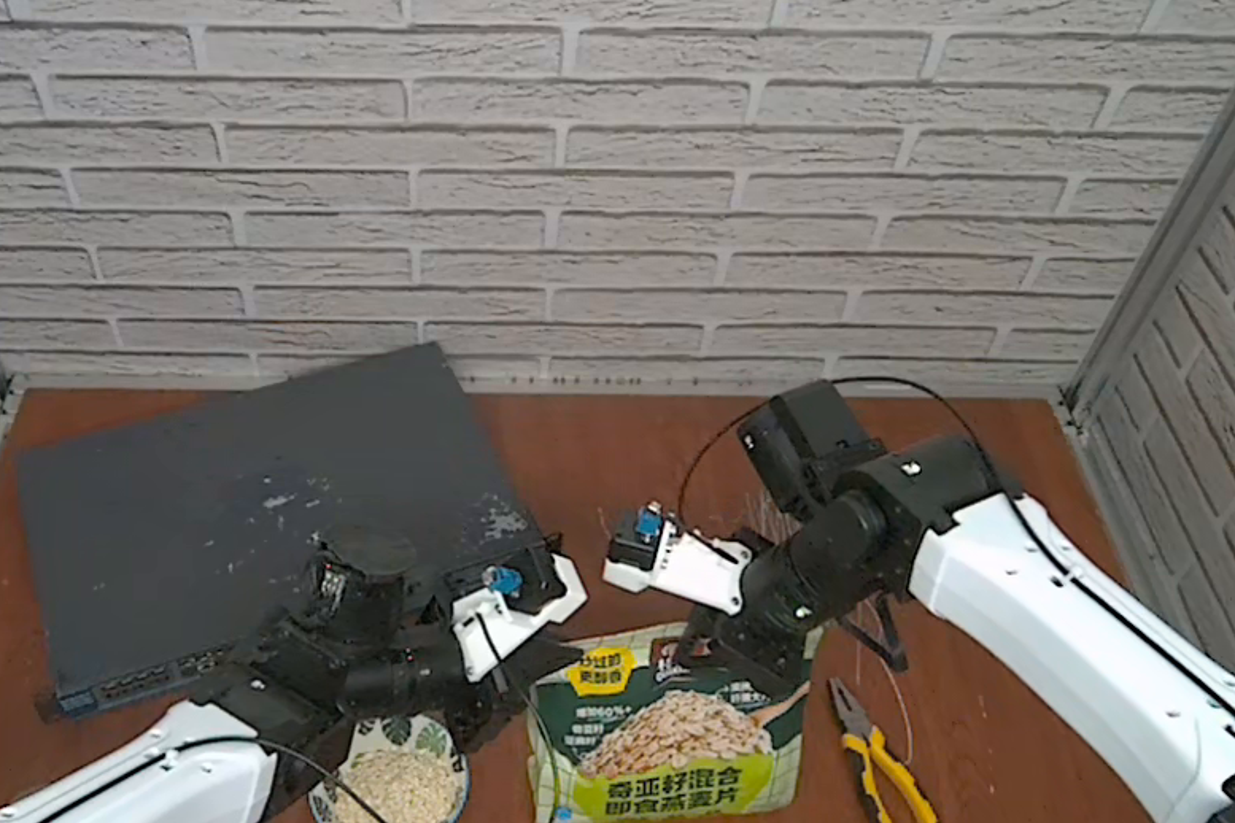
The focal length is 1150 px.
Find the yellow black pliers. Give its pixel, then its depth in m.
(868, 749), 0.954 m
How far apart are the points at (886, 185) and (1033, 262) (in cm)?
19.3
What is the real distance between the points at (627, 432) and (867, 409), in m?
0.26
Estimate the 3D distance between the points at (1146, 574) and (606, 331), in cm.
59.2
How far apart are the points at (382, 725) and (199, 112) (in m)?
0.56
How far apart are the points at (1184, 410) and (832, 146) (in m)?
0.43
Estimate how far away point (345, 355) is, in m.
1.23
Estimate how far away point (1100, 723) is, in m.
0.52
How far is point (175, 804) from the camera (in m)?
0.55
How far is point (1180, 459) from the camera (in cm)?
111.3
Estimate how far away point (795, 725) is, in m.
0.86
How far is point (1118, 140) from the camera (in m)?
1.04
